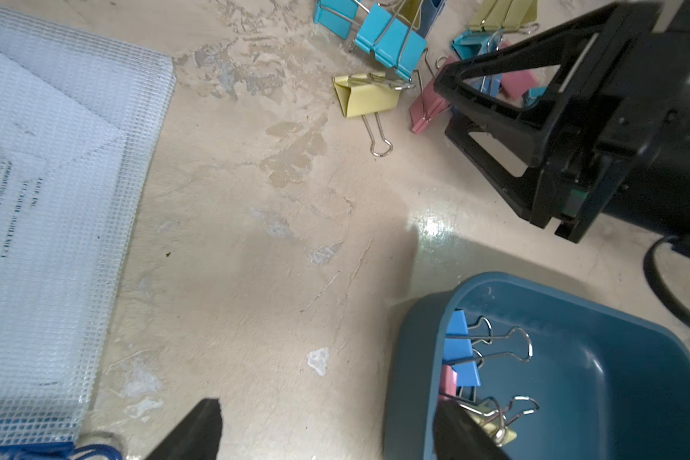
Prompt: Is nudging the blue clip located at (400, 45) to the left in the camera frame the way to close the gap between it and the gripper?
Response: Yes.

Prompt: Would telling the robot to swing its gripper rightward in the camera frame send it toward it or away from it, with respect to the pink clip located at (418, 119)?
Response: Toward it.

